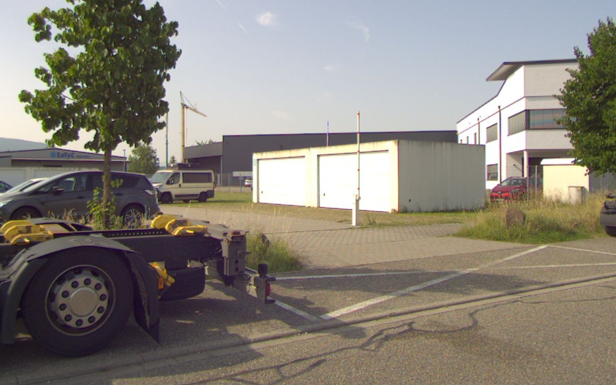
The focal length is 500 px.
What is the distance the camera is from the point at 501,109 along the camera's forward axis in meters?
48.2

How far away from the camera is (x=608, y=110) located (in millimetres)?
15981

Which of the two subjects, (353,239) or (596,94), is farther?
(596,94)

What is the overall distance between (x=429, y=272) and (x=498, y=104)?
147 feet

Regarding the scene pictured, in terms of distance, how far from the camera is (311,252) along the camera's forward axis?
10.0 meters

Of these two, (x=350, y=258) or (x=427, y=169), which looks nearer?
(x=350, y=258)

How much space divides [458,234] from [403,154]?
930 cm

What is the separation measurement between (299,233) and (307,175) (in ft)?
47.1

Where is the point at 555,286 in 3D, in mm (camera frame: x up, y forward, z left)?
(-1314, 7927, -3599)

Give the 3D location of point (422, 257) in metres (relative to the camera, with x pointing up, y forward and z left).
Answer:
(-1.15, 9.68, -2.09)

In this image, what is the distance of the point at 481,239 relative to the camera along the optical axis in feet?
41.0

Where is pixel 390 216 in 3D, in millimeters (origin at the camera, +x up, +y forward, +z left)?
(-774, 17698, -2790)

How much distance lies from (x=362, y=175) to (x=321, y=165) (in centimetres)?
312

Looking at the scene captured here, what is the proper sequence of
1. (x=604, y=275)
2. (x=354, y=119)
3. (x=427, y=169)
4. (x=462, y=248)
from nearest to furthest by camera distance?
(x=604, y=275)
(x=462, y=248)
(x=354, y=119)
(x=427, y=169)

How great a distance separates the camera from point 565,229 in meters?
14.3

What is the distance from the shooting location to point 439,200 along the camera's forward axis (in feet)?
77.9

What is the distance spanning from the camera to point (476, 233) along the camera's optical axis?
1334 cm

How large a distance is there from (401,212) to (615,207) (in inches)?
327

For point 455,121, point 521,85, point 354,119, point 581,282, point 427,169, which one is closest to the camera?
point 581,282

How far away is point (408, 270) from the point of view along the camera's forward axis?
8537 millimetres

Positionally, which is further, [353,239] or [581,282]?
[353,239]

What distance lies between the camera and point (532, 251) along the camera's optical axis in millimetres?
10863

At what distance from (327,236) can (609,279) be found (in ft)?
18.4
